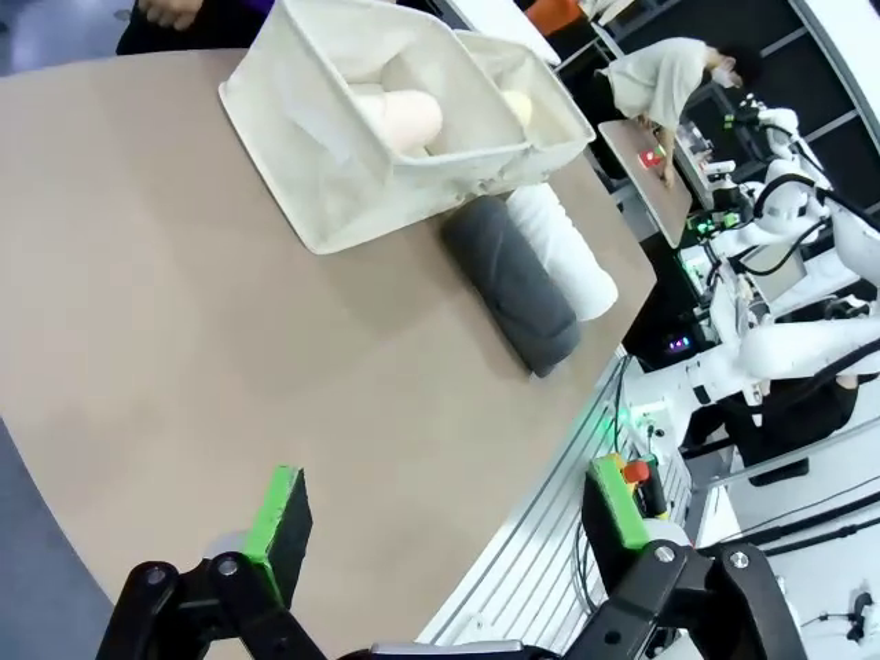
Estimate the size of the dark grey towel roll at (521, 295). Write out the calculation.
True size ~ 20.5 cm
Endpoints: (464, 208), (563, 358)
Size in pixels = sqrt((563 - 464)**2 + (358 - 208)**2) = 180 px
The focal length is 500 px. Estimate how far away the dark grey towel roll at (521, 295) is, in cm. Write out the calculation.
Depth = focal length * true size / size in pixels = 500 * 20.5 / 180 = 56.9 cm
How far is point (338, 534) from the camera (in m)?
0.35
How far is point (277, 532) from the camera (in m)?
0.11
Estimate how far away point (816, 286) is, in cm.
336.9
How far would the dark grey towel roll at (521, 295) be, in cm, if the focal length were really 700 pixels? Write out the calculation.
Depth = focal length * true size / size in pixels = 700 * 20.5 / 180 = 79.7 cm
